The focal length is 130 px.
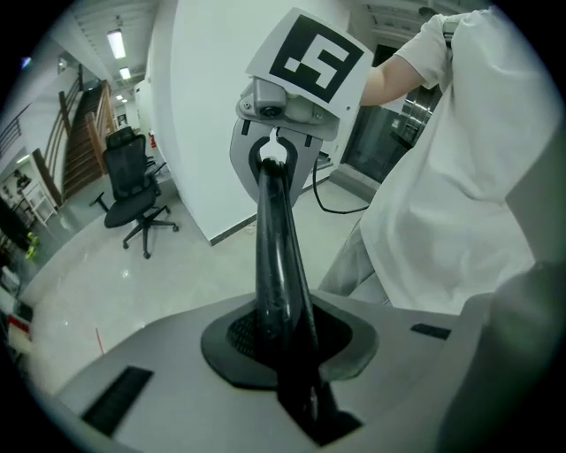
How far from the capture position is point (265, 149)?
3.453ft

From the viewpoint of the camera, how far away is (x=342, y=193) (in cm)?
210.7

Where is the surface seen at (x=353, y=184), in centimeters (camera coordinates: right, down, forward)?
(116.0, -69.8, 210.0)

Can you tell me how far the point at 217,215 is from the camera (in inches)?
41.41

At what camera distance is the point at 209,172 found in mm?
789

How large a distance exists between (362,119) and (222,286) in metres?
2.993

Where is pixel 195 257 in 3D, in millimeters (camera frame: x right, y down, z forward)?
(-789, 289, 1035)

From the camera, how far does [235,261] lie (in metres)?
1.090

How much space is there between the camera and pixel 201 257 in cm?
105.4

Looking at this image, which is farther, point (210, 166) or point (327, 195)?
point (327, 195)

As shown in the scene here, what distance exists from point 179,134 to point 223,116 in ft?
0.911

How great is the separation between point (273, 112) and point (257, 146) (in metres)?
0.041

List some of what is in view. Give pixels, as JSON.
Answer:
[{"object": "black tube", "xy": [276, 257]}]

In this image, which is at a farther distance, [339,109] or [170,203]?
[339,109]

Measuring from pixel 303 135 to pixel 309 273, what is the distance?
1166 millimetres

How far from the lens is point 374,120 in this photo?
5.338 ft

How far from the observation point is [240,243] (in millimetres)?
1224

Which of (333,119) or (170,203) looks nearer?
(333,119)
